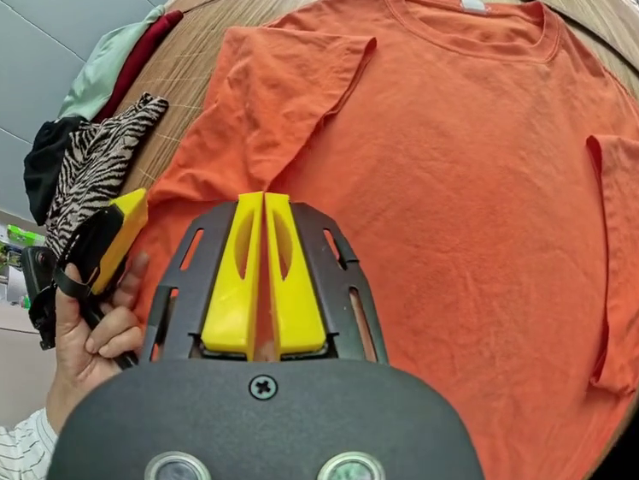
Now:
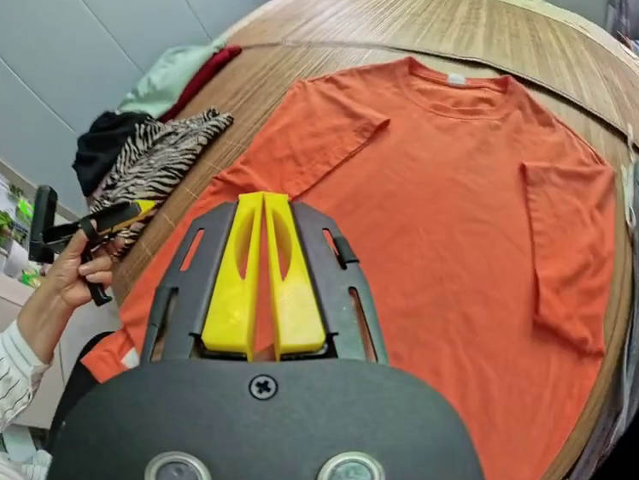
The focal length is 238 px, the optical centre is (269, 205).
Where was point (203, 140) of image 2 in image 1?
[132, 141]
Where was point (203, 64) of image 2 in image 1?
[138, 40]
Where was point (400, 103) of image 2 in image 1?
[400, 38]
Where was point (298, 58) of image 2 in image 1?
[246, 6]
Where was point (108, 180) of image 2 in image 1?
[54, 205]
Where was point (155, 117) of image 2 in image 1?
[89, 119]
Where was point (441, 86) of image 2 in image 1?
[454, 14]
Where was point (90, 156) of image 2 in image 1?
[35, 179]
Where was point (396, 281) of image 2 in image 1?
[426, 362]
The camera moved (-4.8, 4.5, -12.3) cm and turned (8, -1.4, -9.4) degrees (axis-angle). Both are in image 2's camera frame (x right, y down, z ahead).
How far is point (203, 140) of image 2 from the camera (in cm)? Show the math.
Same point in image 1: (132, 141)
Lens distortion: too large to triangulate
Depth ~ 44.5 cm
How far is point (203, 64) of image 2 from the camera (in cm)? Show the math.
Same point in image 1: (138, 40)
Lens distortion: too large to triangulate
Depth ~ 64.5 cm
